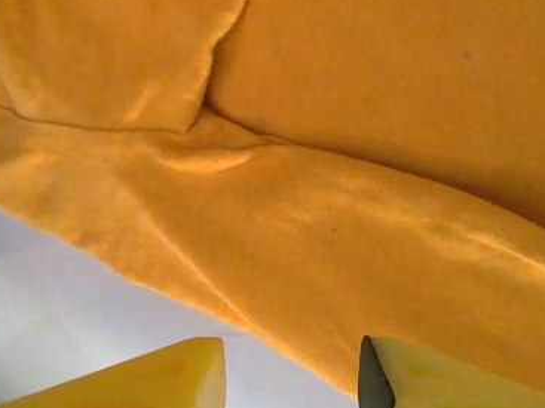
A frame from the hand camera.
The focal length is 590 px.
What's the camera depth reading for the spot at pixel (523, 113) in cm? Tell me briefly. 14.1 cm or so.
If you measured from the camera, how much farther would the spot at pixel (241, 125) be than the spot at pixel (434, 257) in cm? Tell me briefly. Around 3.5 cm, I think.
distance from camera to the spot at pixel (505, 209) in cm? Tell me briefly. Around 14.7 cm.
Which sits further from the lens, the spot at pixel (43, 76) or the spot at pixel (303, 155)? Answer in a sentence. My answer is the spot at pixel (43, 76).
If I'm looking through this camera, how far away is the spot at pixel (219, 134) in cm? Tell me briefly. Somewhere near 19.3 cm.
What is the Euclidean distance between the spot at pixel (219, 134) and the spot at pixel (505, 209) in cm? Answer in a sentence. They're about 9.3 cm apart.
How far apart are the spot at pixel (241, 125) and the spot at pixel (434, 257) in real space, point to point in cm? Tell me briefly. Roughly 7.7 cm.
